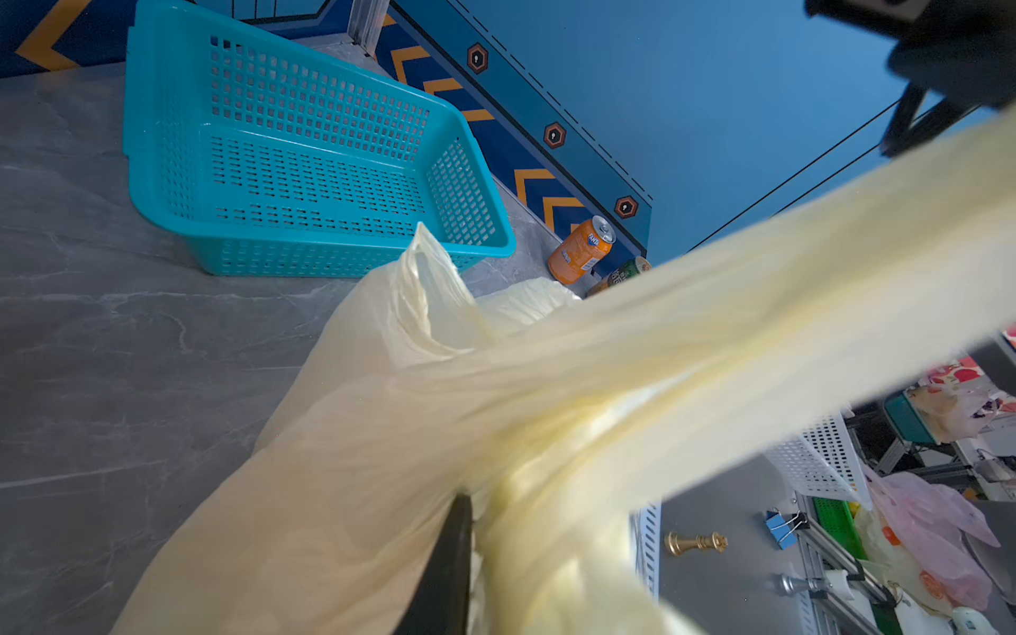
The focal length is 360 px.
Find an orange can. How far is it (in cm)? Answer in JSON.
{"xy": [587, 245], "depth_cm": 60.2}
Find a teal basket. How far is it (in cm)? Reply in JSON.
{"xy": [294, 160], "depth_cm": 45.8}
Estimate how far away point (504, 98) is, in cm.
70.2
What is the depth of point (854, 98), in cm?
53.2
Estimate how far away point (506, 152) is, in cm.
74.2
